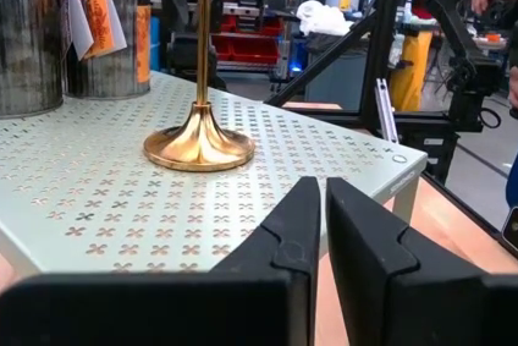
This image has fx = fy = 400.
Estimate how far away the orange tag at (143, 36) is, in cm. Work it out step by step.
Physical size ≈ 6.7 cm
Endpoints: (143, 5), (143, 82)
Apparent size = 82 − 5 = 77 px
Depth = focal length × physical size ÷ apparent size = 400 × 6.7 ÷ 77 = 34.8 cm
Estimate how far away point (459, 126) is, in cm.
90.3
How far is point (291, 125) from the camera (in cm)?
31.5
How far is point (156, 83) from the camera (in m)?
0.394
